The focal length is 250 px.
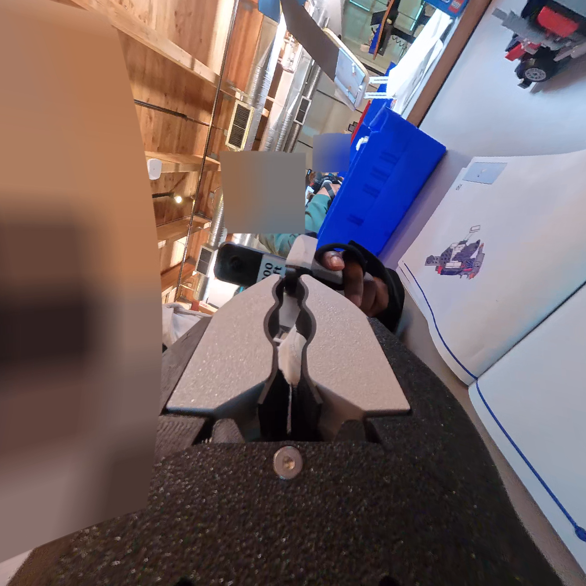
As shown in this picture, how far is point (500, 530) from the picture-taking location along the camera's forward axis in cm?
4.5

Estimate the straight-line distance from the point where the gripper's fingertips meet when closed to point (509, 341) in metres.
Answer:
0.120

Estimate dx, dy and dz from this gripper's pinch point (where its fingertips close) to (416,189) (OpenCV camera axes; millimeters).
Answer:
(182, -143, 214)

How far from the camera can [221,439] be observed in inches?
2.22

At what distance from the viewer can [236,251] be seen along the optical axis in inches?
10.38

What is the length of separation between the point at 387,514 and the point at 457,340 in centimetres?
14.3

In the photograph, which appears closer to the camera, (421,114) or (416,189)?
(416,189)

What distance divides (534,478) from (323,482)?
0.104m

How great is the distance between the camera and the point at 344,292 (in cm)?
19.8

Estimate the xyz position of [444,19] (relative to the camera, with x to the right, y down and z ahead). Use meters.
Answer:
(0.345, -0.623, 0.561)

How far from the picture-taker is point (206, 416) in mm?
62

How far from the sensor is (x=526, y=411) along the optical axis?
106mm

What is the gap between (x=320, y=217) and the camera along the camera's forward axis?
1.008m

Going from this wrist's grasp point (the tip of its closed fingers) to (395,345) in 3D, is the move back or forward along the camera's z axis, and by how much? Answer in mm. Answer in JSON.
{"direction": "back", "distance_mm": 61}

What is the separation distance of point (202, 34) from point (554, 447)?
5.073 meters

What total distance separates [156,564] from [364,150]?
401 mm

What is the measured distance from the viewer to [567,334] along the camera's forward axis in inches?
4.10

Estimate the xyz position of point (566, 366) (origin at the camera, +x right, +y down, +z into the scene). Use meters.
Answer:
(0.111, 0.030, 0.100)

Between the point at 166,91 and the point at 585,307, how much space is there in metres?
4.590

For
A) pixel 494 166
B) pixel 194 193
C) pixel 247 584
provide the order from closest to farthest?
pixel 247 584 < pixel 494 166 < pixel 194 193

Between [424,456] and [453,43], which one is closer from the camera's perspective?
[424,456]

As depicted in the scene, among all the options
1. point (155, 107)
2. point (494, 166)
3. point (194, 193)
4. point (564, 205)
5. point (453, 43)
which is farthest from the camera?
point (194, 193)

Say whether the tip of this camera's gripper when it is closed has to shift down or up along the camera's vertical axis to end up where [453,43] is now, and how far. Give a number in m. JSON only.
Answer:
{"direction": "up", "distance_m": 0.492}

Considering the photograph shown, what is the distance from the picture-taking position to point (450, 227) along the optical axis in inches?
9.23

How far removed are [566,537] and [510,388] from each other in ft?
0.170

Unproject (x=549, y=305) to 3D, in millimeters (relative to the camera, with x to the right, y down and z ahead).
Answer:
(121, 6, 116)

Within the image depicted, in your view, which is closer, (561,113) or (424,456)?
(424,456)
